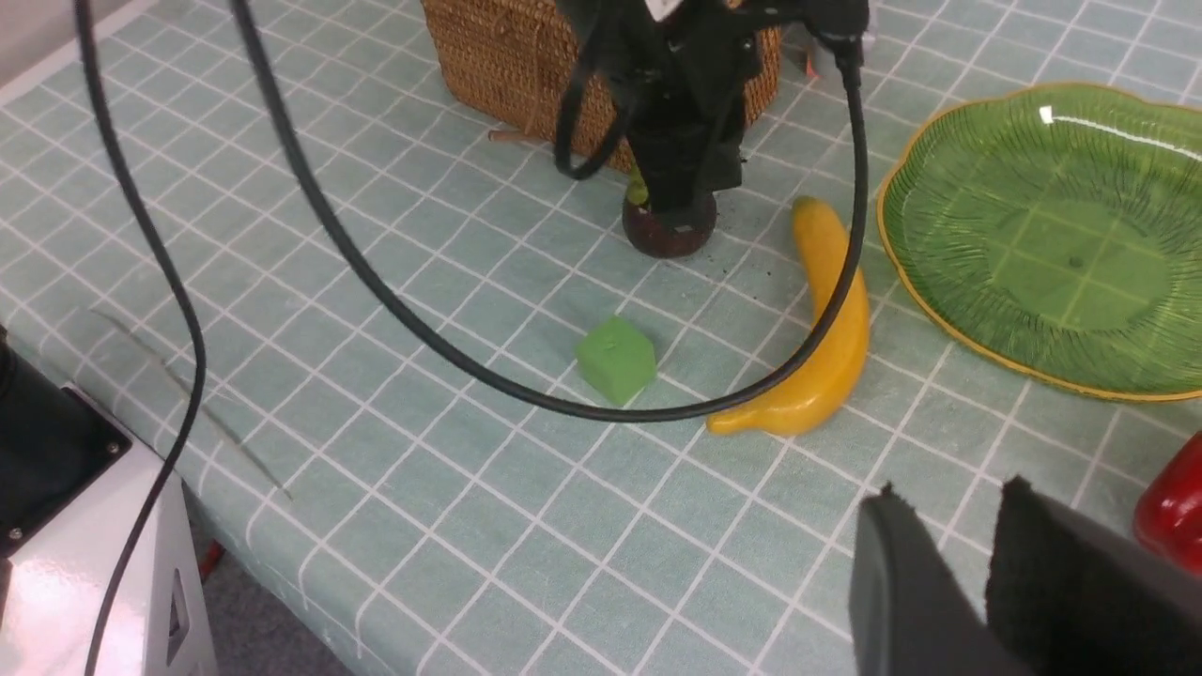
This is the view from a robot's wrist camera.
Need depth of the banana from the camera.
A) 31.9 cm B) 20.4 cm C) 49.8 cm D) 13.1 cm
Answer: C
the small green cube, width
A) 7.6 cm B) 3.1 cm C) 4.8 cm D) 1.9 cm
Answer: C
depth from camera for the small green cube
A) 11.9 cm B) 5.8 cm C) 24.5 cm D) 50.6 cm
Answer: D
